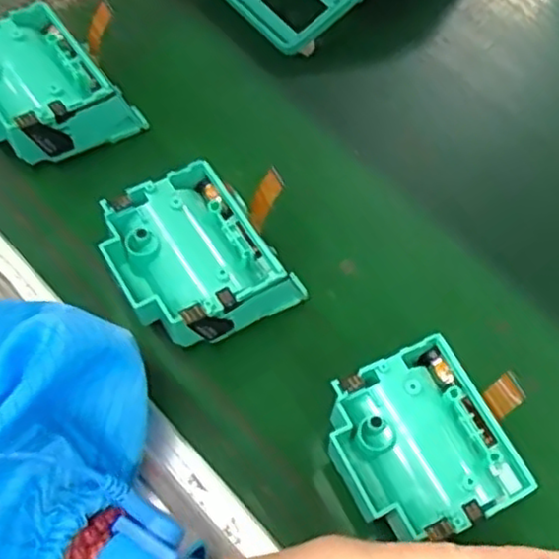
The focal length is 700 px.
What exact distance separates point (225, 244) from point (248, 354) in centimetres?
5.3

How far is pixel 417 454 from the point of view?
0.272 m

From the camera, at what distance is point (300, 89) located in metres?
0.432

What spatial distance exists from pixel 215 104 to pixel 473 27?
0.178m

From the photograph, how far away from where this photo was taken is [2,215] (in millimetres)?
369

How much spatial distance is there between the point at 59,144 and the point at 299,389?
176 mm

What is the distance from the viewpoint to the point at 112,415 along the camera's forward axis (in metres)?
0.268

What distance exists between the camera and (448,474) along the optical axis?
0.270m

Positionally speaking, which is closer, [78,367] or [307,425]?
[78,367]

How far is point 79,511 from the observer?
9.41 inches

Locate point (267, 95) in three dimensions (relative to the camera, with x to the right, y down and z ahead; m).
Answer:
(-0.007, -0.112, 0.430)

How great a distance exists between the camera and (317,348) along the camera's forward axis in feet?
1.123

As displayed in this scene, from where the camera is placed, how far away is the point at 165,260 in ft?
1.042

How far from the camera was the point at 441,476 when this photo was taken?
27.0 cm

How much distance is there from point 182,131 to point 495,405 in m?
0.237

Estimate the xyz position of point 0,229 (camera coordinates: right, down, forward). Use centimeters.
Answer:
(-14.3, -2.6, 36.7)

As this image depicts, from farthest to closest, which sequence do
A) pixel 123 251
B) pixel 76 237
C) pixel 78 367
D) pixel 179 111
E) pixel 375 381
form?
1. pixel 179 111
2. pixel 76 237
3. pixel 123 251
4. pixel 375 381
5. pixel 78 367

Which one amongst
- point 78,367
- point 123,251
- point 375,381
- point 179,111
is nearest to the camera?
point 78,367

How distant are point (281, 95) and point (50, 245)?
16.4 centimetres

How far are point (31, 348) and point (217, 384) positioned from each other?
0.315 feet

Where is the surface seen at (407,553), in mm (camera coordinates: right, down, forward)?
(41, 87, 218)

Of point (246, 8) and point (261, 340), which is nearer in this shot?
point (261, 340)

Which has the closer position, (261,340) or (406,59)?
(261,340)
